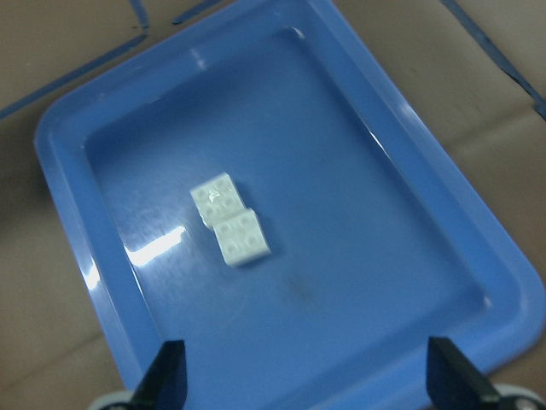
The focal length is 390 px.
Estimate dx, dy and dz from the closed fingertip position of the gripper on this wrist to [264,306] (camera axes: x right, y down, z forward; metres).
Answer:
(-0.020, 0.016, 0.128)

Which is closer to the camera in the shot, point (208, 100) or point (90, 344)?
point (90, 344)

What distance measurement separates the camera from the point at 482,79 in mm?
317

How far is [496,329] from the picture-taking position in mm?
244

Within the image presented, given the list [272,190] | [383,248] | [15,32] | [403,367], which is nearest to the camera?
[403,367]

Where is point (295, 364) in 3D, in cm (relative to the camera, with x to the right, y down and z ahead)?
(1.2, 11.2, 27.4)

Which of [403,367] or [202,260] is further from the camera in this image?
[202,260]

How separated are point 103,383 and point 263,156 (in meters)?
0.209

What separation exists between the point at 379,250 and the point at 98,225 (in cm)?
21.7

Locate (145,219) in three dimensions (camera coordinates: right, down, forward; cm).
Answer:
(-10.8, 1.4, 32.0)

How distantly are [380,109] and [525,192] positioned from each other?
121 mm

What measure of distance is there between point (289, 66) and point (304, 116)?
5.1cm

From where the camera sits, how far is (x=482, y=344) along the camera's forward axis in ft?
0.779

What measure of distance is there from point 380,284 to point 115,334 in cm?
18.6

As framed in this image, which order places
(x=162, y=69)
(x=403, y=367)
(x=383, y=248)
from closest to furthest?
(x=403, y=367) → (x=383, y=248) → (x=162, y=69)

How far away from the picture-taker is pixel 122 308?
280 mm

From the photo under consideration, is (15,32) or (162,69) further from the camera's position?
(15,32)

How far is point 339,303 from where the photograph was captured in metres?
0.281

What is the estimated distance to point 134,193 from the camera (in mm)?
329

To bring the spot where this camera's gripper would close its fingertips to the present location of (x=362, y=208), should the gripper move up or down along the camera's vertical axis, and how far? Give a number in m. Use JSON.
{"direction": "up", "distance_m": 0.055}

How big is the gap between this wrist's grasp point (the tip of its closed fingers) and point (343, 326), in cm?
12.5

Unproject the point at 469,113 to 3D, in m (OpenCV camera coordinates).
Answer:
(0.151, -0.070, 0.310)

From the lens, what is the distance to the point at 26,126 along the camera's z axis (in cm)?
36.5

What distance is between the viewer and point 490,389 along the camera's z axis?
0.111m

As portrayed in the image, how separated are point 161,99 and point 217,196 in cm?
11.8

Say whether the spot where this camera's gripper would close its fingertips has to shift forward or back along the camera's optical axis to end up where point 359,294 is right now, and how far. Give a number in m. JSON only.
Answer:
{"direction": "forward", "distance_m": 0.121}

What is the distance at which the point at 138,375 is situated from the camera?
25.9 cm
